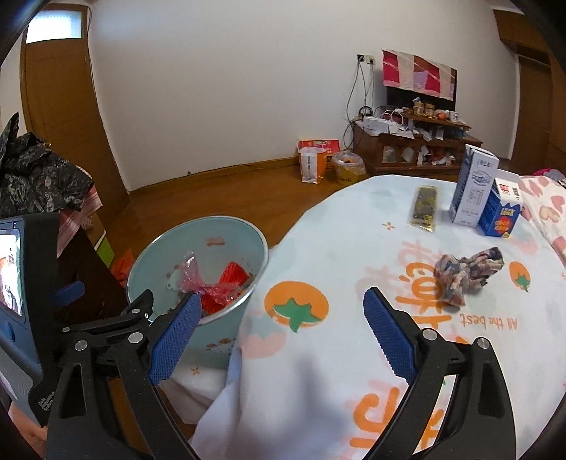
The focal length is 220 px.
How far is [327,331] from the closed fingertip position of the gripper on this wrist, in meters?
0.09

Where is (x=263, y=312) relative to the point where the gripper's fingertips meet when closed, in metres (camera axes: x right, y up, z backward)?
(-0.018, -0.043, -0.076)

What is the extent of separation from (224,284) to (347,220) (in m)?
0.24

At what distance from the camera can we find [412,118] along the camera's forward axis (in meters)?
1.34

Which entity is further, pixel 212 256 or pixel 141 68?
pixel 141 68

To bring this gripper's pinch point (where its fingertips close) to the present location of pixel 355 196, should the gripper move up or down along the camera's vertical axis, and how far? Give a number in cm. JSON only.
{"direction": "up", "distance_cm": 9.7}

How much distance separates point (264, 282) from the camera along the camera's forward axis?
0.24 metres

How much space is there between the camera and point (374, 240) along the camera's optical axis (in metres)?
0.27

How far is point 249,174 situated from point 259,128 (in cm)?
43.8

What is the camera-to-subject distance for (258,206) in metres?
1.53

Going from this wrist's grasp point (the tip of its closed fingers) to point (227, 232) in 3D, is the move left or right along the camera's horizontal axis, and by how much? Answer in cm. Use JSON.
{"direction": "left", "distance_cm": 9.5}

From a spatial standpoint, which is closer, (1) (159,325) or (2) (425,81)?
(1) (159,325)

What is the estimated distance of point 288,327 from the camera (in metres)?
0.19

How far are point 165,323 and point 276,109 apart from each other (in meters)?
1.95

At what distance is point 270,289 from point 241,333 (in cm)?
5.7

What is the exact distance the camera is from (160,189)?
6.562 feet

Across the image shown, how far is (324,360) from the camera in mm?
162

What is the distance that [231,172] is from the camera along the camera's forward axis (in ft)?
6.60

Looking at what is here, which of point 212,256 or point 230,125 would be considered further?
point 230,125

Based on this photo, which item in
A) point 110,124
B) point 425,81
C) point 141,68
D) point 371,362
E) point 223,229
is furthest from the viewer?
point 110,124

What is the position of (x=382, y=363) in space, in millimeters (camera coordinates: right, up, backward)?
(91, -116, -151)

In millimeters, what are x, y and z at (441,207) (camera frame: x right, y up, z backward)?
(289, 44, -312)

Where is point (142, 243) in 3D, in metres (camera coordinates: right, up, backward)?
(-0.985, -0.081, -1.337)

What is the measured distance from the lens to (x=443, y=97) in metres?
1.41

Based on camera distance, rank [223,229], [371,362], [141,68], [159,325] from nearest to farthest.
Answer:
[159,325] → [371,362] → [223,229] → [141,68]

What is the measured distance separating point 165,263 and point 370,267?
0.34 m

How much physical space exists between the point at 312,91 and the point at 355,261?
6.062ft
